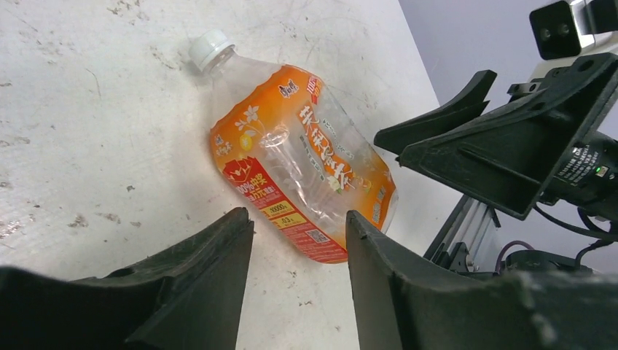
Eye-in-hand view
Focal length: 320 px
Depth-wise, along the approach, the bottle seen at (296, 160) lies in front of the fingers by 0.061 meters.
